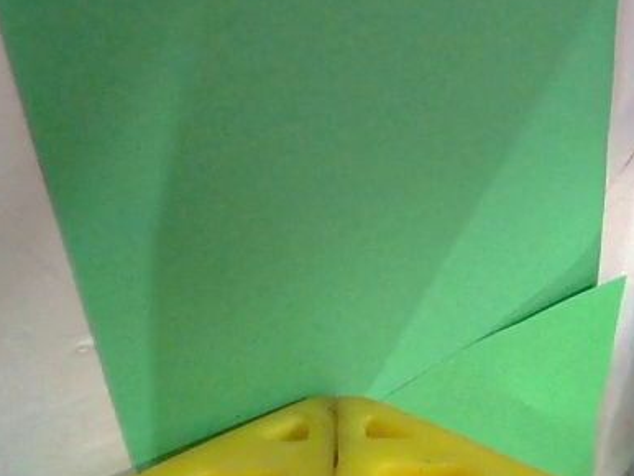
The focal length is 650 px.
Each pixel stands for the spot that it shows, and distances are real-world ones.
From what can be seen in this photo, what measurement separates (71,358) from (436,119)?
0.058 meters

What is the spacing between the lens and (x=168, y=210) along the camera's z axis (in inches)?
2.74

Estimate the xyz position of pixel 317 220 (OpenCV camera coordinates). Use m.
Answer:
(0.000, -0.002, 0.084)

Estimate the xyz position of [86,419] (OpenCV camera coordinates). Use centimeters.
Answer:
(-2.5, 1.9, 7.0)

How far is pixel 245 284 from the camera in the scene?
7.9 cm

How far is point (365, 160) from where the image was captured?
0.284ft

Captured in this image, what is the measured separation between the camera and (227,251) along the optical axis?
0.076 m

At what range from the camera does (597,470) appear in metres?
0.175

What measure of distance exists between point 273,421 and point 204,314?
0.058 ft

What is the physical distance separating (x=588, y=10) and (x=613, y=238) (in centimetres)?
5.5

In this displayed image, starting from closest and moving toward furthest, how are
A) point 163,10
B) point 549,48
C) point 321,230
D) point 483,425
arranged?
1. point 163,10
2. point 321,230
3. point 549,48
4. point 483,425

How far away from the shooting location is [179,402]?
0.255 ft

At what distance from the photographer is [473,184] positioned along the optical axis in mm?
104

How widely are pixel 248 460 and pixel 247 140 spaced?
0.036 meters

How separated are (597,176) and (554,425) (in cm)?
5.8

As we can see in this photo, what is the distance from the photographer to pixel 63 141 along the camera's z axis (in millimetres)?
60

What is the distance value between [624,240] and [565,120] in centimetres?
4.7

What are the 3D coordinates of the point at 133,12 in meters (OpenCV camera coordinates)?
(-0.018, -0.022, 0.061)

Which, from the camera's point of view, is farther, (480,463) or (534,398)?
(534,398)

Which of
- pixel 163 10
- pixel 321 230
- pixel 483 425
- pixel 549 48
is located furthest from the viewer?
pixel 483 425

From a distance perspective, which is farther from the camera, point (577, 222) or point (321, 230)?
point (577, 222)

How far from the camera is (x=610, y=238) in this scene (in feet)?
0.474

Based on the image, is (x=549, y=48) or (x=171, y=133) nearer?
(x=171, y=133)
